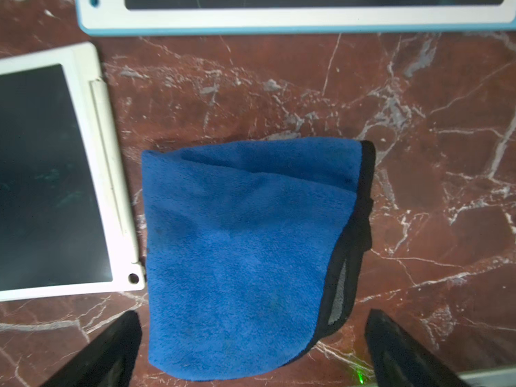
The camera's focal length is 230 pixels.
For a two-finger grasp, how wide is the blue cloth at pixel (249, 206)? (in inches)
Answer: Approximately 4.8 in
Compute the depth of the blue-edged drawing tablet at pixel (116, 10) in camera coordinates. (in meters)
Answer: Approximately 0.141 m
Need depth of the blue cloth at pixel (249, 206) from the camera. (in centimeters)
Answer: Approximately 14.3 cm
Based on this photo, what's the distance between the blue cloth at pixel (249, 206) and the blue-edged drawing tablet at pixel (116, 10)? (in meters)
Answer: Approximately 0.137 m
